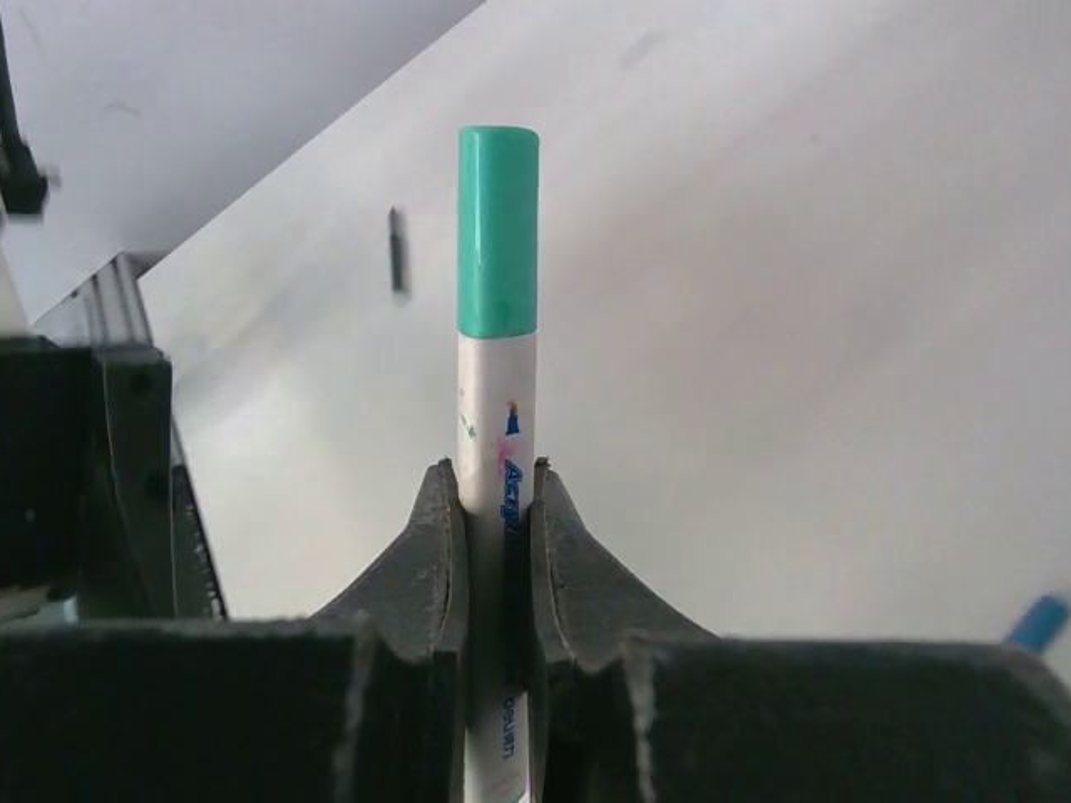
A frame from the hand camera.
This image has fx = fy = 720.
Q1. What is the camera-frame offset (left/right, up/down, forward/back) of the teal pen cap at (497, 231) relative to the white pen at (494, 427)? [centimetres] Use signs: + is left and down and forward.
A1. (-0.1, -2.9, -0.5)

Q2. Quick check: is the teal pen cap at (497, 231) less than 3 centimetres wide?
A2. yes

